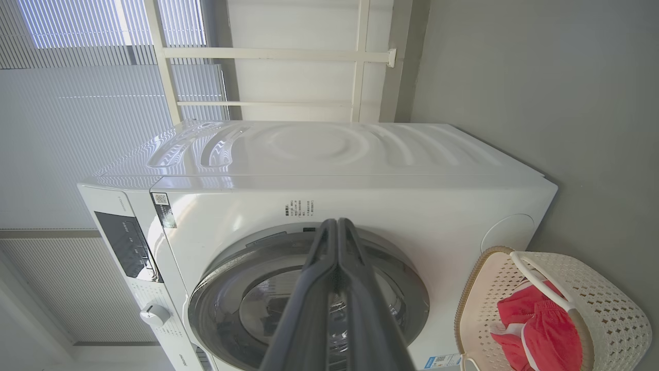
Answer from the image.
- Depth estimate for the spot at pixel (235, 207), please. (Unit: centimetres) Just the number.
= 38.2
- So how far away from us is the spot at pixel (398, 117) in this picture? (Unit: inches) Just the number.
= 41.8
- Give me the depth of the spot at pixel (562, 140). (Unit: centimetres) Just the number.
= 42.1
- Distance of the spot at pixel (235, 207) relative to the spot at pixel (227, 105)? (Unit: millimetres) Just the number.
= 871
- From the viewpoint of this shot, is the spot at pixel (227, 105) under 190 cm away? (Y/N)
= Y
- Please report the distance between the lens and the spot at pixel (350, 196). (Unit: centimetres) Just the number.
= 38.6
